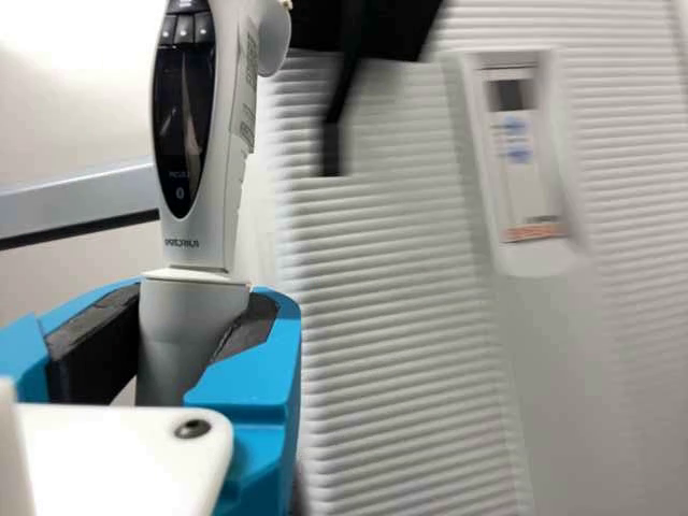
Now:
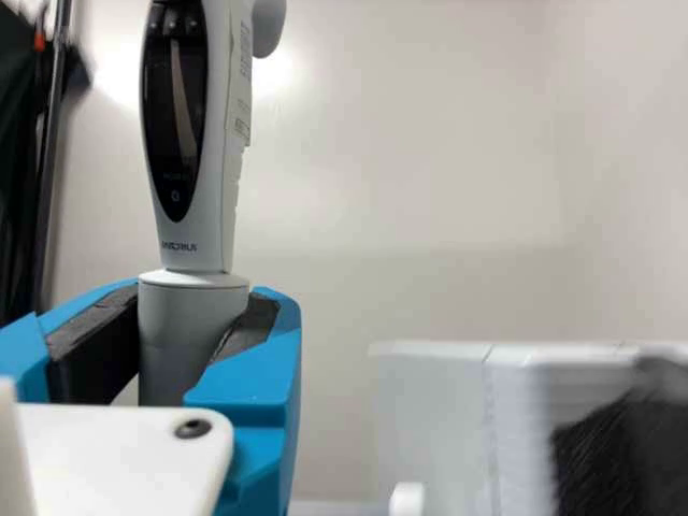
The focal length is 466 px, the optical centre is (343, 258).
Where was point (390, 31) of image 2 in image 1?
out of view
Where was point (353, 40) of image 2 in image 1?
out of view
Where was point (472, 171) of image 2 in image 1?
out of view
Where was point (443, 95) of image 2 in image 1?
out of view
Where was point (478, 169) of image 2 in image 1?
out of view
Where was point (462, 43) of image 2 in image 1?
out of view
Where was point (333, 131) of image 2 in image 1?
out of view
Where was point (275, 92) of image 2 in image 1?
out of view
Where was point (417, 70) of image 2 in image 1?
out of view
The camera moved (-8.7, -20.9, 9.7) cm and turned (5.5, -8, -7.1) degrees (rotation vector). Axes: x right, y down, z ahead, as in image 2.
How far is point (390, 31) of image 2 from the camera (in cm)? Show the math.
Same point in image 1: out of view, so can't triangulate
Estimated depth ≈ 66.8 cm
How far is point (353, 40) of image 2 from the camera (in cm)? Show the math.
Same point in image 1: out of view, so can't triangulate
Estimated depth ≈ 67.8 cm
